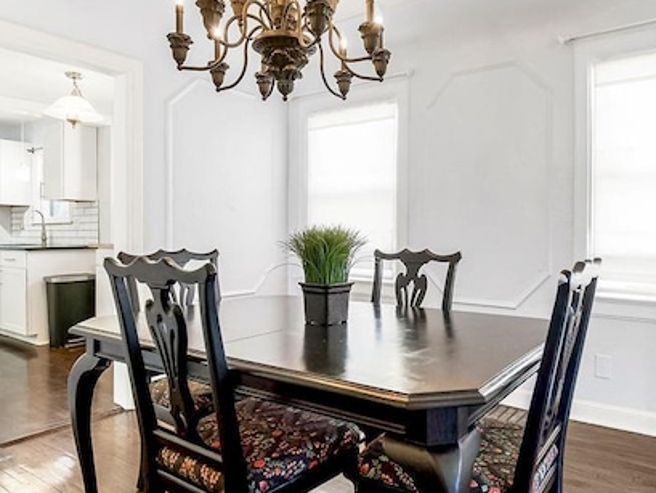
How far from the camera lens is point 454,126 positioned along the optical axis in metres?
3.34

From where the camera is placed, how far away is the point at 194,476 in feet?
4.79

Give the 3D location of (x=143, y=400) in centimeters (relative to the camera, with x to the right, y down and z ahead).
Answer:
(-51, 43, 154)

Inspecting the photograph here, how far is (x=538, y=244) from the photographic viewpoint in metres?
3.00

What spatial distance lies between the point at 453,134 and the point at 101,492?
2702 millimetres

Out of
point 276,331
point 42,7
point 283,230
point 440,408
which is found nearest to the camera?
point 440,408

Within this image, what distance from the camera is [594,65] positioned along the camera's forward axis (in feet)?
9.12

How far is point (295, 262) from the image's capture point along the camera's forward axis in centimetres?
423

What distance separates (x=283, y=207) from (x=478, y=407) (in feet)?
10.7

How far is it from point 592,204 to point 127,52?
285 cm

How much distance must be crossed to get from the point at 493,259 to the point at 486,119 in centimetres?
90

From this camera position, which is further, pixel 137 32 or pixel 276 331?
pixel 137 32

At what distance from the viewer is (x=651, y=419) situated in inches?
103

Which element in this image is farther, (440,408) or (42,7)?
(42,7)

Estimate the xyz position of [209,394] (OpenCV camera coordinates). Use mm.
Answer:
(-434, 548, 2018)

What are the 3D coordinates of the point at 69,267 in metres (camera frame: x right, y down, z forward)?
(-2.47, 0.19, 5.31)

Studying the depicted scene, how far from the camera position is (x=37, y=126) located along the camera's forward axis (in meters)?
6.56

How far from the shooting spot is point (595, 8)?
8.99ft

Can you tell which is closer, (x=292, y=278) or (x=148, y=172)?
(x=148, y=172)

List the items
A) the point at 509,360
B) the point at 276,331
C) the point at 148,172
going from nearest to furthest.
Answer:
the point at 509,360
the point at 276,331
the point at 148,172

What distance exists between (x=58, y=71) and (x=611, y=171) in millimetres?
4462

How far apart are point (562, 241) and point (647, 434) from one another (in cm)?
111

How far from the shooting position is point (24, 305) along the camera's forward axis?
4.98 meters
